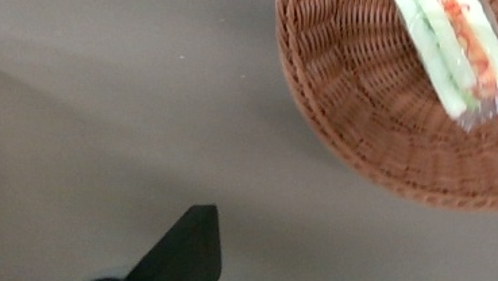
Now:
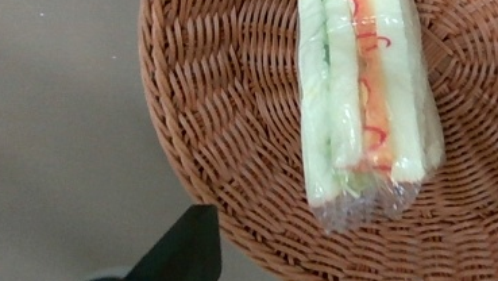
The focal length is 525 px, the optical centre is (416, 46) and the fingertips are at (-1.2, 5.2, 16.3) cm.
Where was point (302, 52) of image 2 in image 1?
[412, 26]
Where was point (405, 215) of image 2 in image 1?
[487, 138]
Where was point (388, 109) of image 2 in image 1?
[484, 46]
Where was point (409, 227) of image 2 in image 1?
[493, 145]
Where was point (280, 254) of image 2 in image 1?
[410, 183]
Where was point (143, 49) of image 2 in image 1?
[284, 57]
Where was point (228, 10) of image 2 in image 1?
[329, 18]
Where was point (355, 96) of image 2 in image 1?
[458, 45]
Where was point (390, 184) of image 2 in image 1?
[497, 93]
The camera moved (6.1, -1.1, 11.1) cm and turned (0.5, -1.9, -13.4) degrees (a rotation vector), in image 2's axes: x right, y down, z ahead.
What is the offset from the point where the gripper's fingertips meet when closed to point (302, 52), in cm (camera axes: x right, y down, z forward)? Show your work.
Same point in image 1: (412, 26)
Lens distortion: small
With the camera's turn undone = (412, 26) rotated by (-0.5, 1.9, 13.4) degrees = (433, 32)
Disparity in x = 433 − 302 = 131 px
Pixels from centre = 433 − 416 = 17 px
Depth = (focal length × move right − pixels from centre × move ahead) / disparity = (525 × 6.1 − 17 × 11.1) / 131 = (3202.5 − 188.7) / 131 = 3013.8 / 131 = 23.0 cm
Right of the camera = (x − centre x) × depth / focal length = (302 − 416) × 23.0 / 525 = -5.0 cm
Down from the camera = (y − centre y) × depth / focal length = (52 − 46) × 23.0 / 525 = 0.3 cm
From the fingertips = (right, down, depth) − fingertips = (-5.0, 0.3, 23.0) − (-1.2, 5.2, 16.3) = (-3.8, -4.9, 6.7) cm
Would closing now pinch that exact spot? no
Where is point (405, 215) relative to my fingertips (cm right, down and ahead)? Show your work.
Same point in image 1: (487, 138)
Lens distortion: small
With the camera's turn undone = (487, 138) rotated by (-0.5, 1.9, 13.4) degrees = (481, 159)
Disparity in x = 481 − 405 = 76 px
Pixels from centre = 481 − 416 = 65 px
Depth = (focal length × move right − pixels from centre × move ahead) / disparity = (525 × 6.1 − 65 × 11.1) / 76 = (3202.5 − 721.5) / 76 = 2481 / 76 = 32.6 cm
Right of the camera = (x − centre x) × depth / focal length = (405 − 416) × 32.6 / 525 = -0.7 cm
Down from the camera = (y − centre y) × depth / focal length = (215 − 46) × 32.6 / 525 = 10.5 cm
From the fingertips = (right, down, depth) − fingertips = (-0.7, 10.5, 32.6) − (-1.2, 5.2, 16.3) = (0.5, 5.3, 16.3) cm
Would closing now pinch that exact spot? no
